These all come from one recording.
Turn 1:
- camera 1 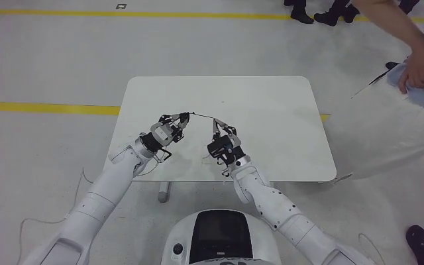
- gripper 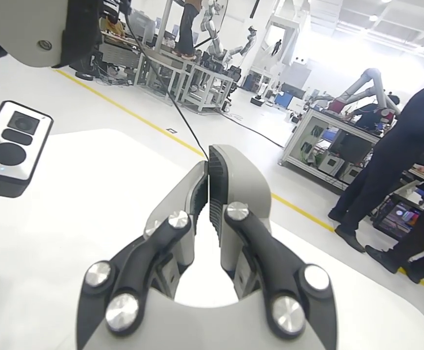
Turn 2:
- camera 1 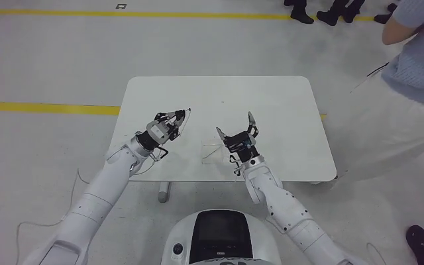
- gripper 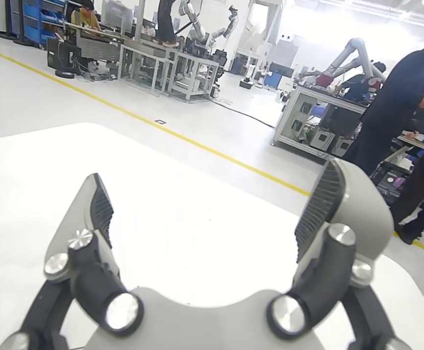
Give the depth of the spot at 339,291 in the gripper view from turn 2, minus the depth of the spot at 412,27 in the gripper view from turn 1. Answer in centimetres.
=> -483 centimeters
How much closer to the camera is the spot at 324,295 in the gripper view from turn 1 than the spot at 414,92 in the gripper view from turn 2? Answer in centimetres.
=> 164 centimeters
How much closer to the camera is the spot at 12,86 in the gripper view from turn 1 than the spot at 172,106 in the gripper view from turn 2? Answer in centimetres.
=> 132 centimeters
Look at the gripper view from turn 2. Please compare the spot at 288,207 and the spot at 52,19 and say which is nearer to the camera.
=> The spot at 288,207
